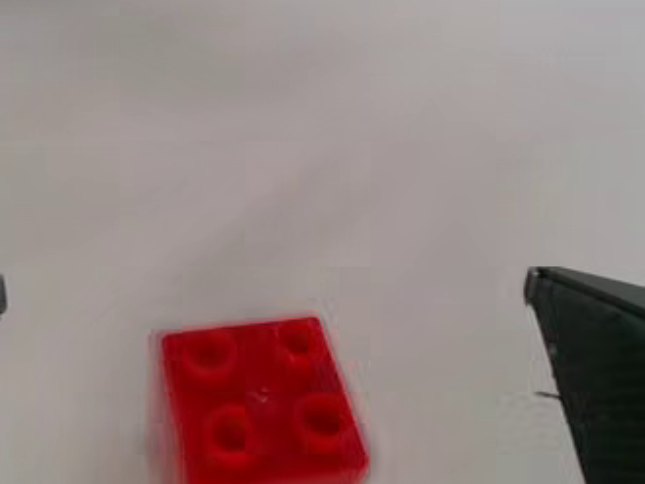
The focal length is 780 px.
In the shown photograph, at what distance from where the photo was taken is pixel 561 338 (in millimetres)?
102

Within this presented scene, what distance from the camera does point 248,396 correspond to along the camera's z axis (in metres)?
0.130

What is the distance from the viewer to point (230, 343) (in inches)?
5.28

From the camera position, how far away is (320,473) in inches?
4.89

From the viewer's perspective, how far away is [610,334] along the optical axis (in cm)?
8.8

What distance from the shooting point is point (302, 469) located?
4.86 inches

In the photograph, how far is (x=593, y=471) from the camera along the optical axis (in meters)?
0.093

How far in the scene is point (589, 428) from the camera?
0.308 ft

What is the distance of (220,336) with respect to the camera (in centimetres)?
13.5
